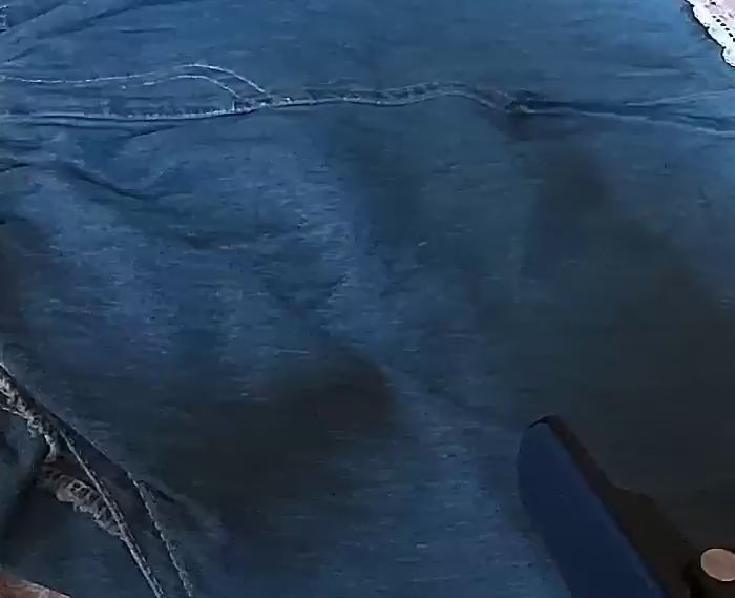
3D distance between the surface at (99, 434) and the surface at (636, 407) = 14.7cm
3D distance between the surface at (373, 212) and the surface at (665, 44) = 26.8cm
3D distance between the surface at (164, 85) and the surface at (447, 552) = 16.8cm
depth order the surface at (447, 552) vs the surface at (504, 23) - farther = the surface at (504, 23)
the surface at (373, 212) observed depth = 18.8cm
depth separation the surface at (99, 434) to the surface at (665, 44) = 21.6cm
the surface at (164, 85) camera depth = 20.1cm
